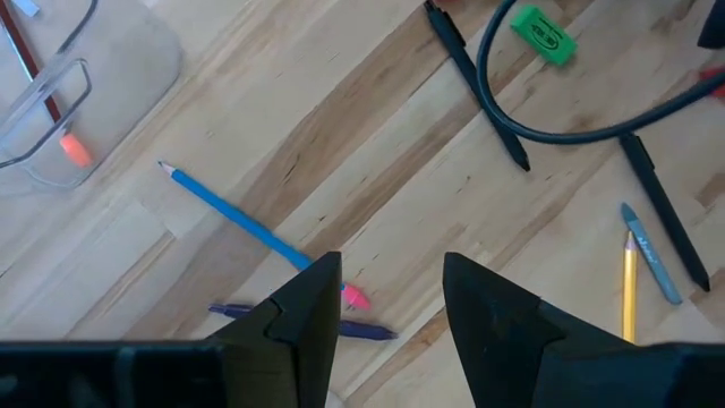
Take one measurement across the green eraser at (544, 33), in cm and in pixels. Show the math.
Real size ≈ 2.3 cm
Endpoints: (534, 45), (554, 23)
Size in pixels = √((554 − 534)² + (45 − 23)²) = 30 px
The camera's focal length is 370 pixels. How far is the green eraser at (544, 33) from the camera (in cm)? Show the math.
Depth = focal length × real size / size in pixels = 370 × 2.3 / 30 = 28.4 cm
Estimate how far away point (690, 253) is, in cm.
28.2
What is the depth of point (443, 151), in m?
0.280
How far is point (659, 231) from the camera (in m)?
0.287
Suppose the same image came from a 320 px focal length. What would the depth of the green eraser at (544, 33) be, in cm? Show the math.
Depth = focal length × real size / size in pixels = 320 × 2.3 / 30 = 24.5 cm
